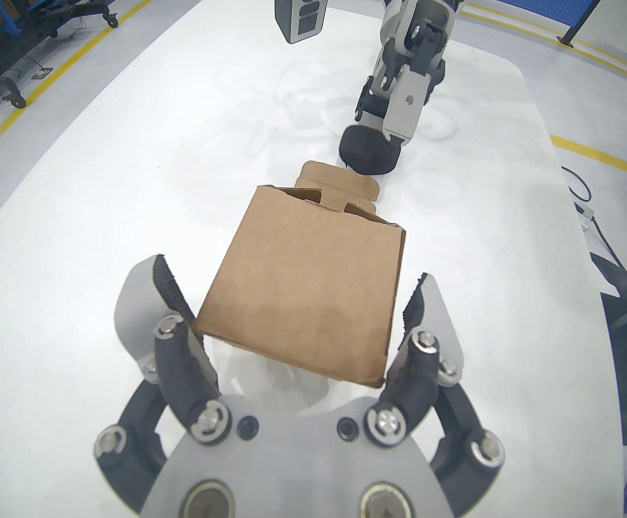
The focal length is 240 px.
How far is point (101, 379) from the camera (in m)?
0.15
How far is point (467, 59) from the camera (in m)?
0.37
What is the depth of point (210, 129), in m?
0.26
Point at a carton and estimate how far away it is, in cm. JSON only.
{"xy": [304, 283], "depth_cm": 10.9}
